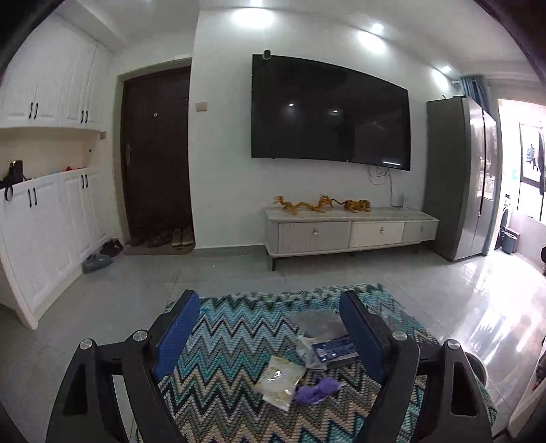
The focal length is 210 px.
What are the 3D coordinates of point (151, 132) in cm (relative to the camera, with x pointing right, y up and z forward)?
(-129.6, 114.8, 183.3)

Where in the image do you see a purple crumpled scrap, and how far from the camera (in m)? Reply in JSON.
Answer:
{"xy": [315, 390], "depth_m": 0.251}

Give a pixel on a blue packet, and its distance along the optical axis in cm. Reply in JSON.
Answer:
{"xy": [332, 348], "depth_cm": 29.6}

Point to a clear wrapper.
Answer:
[315, 322]

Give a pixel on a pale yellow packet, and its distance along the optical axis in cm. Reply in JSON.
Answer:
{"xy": [277, 381], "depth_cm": 27.1}

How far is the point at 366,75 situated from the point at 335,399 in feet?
7.048

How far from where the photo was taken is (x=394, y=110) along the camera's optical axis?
145.7 cm

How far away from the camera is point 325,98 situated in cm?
136.6

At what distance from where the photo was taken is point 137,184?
2005mm

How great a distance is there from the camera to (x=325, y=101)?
54.19 inches

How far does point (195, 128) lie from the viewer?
1.394m

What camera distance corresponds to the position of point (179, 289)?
132.5 centimetres

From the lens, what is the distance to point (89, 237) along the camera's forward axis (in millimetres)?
1502

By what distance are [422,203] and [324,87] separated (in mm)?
1680

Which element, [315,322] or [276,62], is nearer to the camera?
[315,322]

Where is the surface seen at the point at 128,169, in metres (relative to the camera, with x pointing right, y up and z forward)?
(-1.617, 0.781, 1.924)

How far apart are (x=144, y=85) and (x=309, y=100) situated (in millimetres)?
1861

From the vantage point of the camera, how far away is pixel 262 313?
0.462 metres

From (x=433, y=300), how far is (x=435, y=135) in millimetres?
1742

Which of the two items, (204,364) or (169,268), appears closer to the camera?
(204,364)
